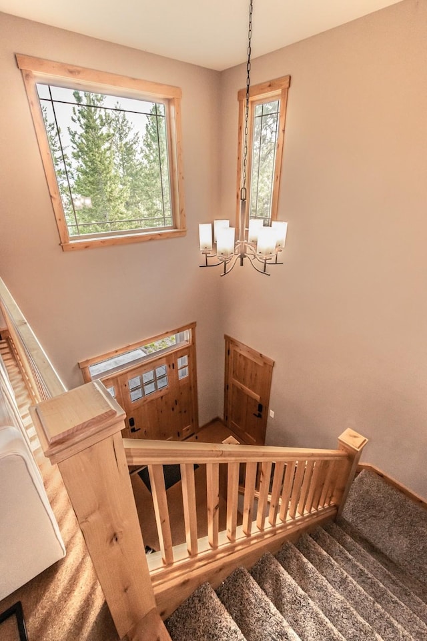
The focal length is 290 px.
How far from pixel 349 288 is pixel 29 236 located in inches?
128

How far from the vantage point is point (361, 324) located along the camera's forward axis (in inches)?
120

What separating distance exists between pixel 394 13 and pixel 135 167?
8.66 ft

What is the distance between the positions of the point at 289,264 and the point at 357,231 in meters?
0.86

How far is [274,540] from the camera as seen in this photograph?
179 cm

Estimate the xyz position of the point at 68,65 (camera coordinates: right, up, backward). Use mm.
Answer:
(-1295, 2281, -2617)

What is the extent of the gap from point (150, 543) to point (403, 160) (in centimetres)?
462

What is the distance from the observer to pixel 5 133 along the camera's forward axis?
2508 millimetres

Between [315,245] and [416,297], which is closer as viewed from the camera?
[416,297]

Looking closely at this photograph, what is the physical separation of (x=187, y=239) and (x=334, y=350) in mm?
2344

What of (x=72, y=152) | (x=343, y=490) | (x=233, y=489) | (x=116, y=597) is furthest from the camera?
(x=72, y=152)

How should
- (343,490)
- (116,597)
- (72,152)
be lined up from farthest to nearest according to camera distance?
(72,152)
(343,490)
(116,597)

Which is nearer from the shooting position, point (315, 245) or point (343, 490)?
point (343, 490)

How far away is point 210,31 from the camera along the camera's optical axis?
2596mm

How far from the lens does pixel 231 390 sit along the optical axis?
5098 mm

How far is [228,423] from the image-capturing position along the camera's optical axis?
17.8ft

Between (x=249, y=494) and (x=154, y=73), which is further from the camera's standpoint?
(x=154, y=73)

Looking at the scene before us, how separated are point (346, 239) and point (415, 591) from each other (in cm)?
300

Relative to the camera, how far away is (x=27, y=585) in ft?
3.89

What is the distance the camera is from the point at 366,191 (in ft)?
8.84

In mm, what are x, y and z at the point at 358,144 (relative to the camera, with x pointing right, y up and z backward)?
(1309, 1588, -2645)

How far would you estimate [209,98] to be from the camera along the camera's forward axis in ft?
11.7

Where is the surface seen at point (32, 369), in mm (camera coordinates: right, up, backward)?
(-954, -256, -1544)
